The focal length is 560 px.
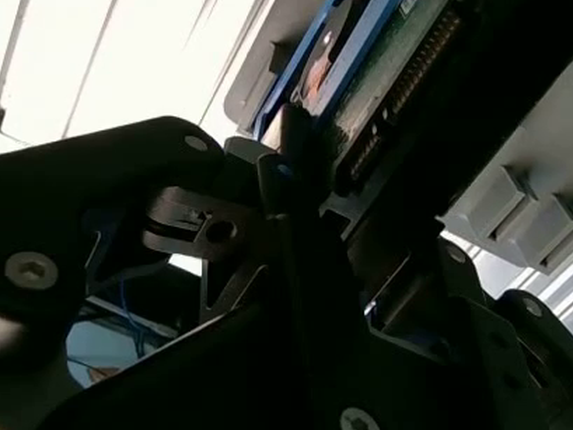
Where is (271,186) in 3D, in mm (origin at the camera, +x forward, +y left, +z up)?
(112, 3, 6)

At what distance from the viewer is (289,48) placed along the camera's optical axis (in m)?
0.266

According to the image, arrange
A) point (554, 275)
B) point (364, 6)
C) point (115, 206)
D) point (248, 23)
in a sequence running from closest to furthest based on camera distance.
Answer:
point (115, 206)
point (364, 6)
point (248, 23)
point (554, 275)

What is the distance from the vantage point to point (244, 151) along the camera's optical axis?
127 mm

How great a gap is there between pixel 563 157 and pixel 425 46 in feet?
0.719

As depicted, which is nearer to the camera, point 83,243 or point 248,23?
point 83,243

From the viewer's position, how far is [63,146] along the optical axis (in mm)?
96

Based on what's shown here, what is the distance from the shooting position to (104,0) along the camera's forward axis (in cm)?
26.4

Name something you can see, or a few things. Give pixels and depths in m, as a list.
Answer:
- disk (432, 28): 0.105 m

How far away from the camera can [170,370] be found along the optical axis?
7.1 centimetres

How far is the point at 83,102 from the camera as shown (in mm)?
294

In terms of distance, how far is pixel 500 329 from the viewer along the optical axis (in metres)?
0.098

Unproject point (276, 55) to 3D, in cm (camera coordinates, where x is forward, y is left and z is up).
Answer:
(26.4, 0.5, 7.7)

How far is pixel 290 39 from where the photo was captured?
26.4 cm

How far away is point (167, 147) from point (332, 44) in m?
0.085

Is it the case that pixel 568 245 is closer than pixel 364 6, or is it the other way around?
pixel 364 6

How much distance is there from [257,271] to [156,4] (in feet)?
0.682

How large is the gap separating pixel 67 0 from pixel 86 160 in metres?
0.206
